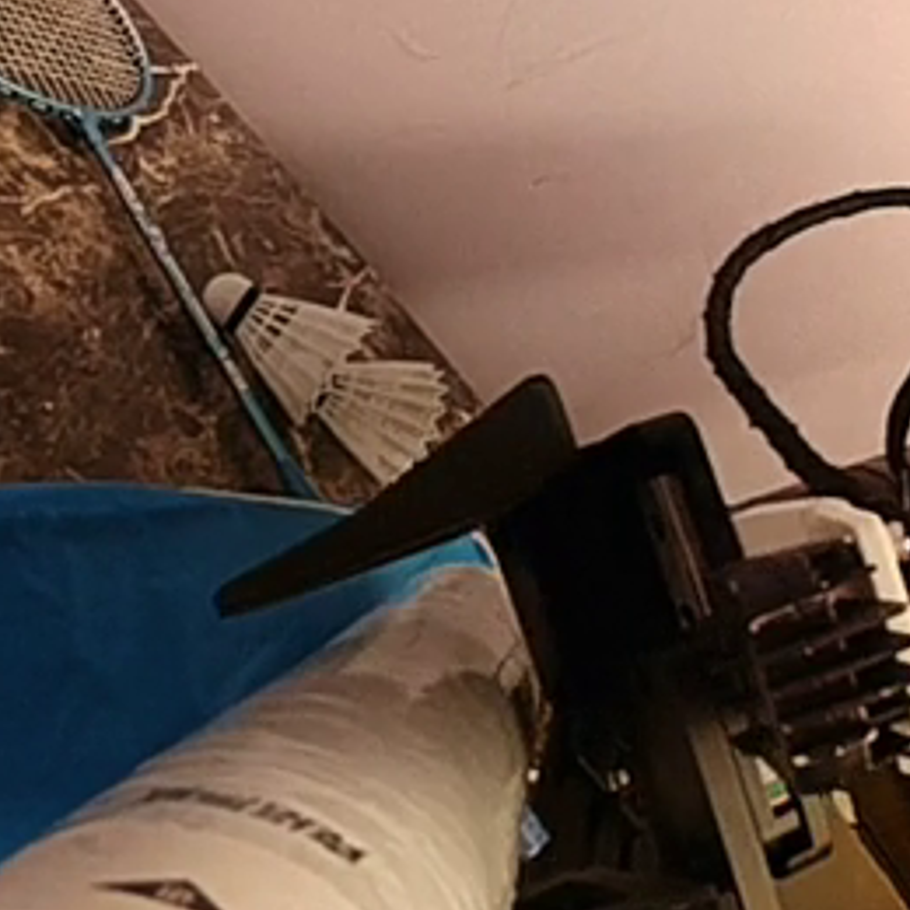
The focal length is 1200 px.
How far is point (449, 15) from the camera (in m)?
0.726
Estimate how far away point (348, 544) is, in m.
0.240
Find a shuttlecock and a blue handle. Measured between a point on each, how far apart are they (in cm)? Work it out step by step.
Shuttlecock: pixel (292, 344), depth ≈ 55.1 cm
Blue handle: pixel (131, 197), depth ≈ 55.6 cm
Difference across the image ≈ 11.4 cm
Depth difference = 55.6 - 55.1 = 0.5 cm
Total distance = √(difference across the image² + depth difference²) = √(11.4² + 0.5²) = 11.4 cm
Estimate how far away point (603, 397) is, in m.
0.837
